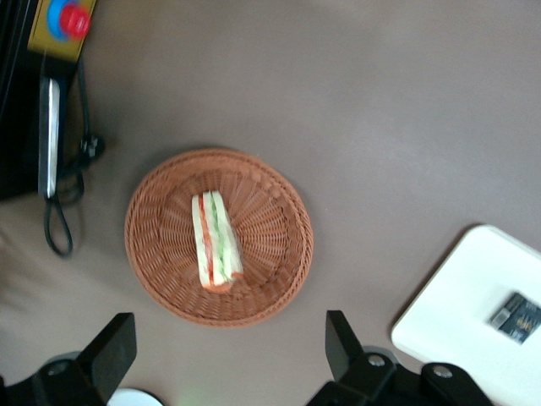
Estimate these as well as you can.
Relative to the camera, is the sandwich at x=215, y=241 nearer than the round basket at x=279, y=271?

yes

Relative to the camera, is the small black box at x=515, y=314 nearer than the spot at pixel x=58, y=75?

no

Relative to the camera, is the spot at pixel x=432, y=277 nearer than the spot at pixel x=336, y=51?

no

